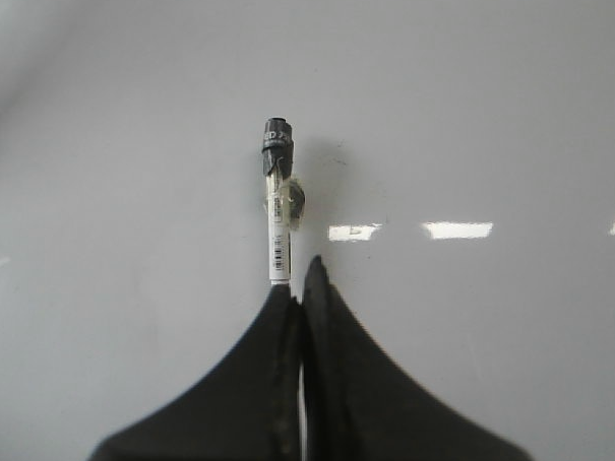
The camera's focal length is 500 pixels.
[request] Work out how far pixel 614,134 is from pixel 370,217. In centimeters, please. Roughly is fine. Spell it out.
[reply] nineteen centimetres
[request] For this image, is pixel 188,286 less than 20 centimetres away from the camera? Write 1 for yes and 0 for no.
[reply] 0
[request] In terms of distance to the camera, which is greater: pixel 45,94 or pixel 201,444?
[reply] pixel 45,94
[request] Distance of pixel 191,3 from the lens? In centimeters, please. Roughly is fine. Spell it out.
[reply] thirty-eight centimetres
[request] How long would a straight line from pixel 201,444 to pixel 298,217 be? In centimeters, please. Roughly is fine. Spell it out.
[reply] thirty centimetres
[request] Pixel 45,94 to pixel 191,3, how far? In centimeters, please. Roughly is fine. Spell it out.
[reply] thirteen centimetres
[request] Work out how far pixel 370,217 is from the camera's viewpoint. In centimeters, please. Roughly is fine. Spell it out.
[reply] thirty-six centimetres
